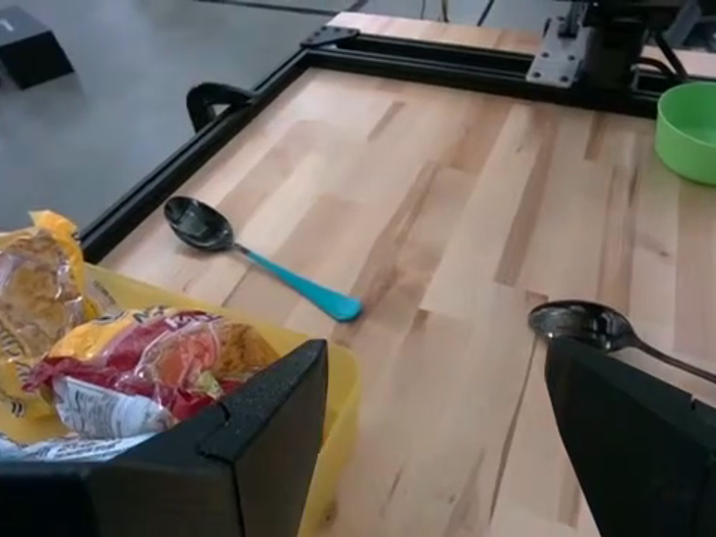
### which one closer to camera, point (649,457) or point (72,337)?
That would be point (649,457).

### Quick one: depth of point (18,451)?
I'd say 21.7 cm.

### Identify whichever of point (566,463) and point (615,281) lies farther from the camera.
It's point (615,281).

